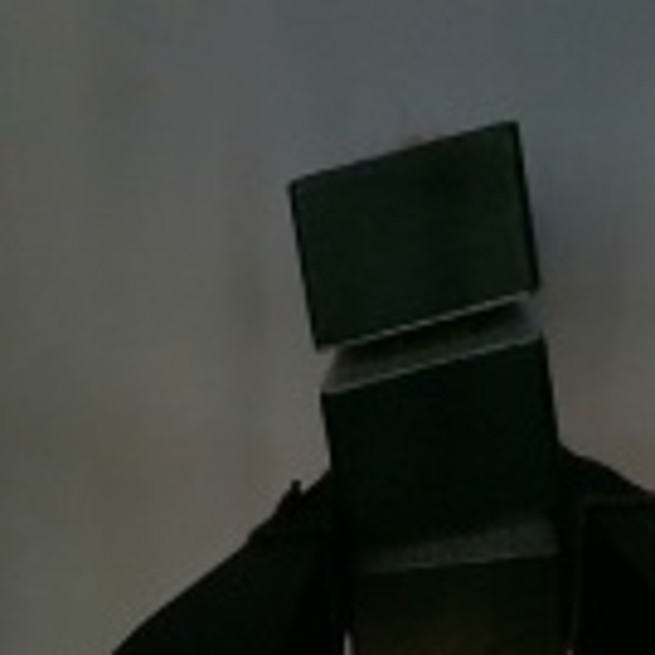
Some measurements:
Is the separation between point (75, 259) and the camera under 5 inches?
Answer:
no
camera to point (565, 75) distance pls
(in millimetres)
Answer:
171 millimetres
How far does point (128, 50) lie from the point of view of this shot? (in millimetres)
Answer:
197 millimetres
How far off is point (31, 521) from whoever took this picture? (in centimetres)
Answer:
21.7 centimetres
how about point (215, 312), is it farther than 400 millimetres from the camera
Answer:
no
